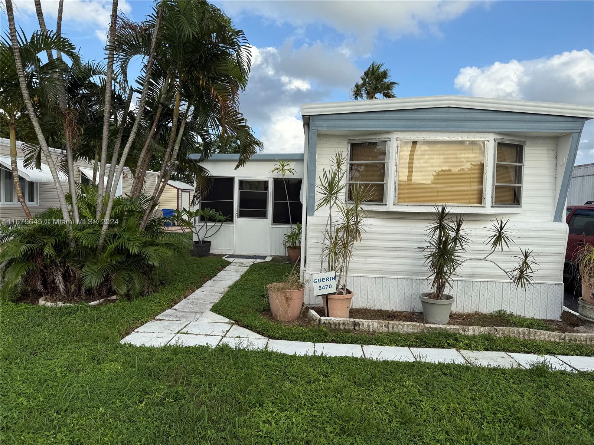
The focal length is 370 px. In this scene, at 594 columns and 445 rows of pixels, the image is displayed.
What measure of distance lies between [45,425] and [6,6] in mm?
5210

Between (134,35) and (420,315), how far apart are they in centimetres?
620

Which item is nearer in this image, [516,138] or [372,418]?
[372,418]

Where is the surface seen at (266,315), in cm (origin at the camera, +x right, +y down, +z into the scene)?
(-42, 129, 512)

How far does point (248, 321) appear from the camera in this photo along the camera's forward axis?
471 cm

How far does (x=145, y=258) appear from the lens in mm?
5520

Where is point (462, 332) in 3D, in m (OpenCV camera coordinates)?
(2.01, 1.33, 4.50)

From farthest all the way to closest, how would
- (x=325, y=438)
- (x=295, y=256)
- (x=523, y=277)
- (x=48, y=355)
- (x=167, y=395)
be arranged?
1. (x=295, y=256)
2. (x=523, y=277)
3. (x=48, y=355)
4. (x=167, y=395)
5. (x=325, y=438)

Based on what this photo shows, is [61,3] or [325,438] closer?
[325,438]

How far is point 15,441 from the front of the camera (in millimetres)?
2352

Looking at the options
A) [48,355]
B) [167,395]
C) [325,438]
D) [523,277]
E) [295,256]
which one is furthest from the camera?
[295,256]

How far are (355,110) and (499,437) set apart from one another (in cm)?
410

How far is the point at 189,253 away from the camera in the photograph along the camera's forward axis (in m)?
9.67

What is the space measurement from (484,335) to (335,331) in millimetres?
1788

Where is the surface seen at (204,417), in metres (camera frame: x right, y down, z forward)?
(-0.66, 1.39, 2.63)

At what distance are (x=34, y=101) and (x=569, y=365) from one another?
7592 mm

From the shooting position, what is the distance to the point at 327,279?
4910 millimetres

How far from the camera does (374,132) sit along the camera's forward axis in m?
5.41

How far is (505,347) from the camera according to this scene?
13.7ft

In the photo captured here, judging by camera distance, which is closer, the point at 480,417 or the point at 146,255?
the point at 480,417

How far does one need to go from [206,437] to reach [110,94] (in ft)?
16.6

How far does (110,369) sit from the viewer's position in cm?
328

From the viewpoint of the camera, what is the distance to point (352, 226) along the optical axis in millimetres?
5074
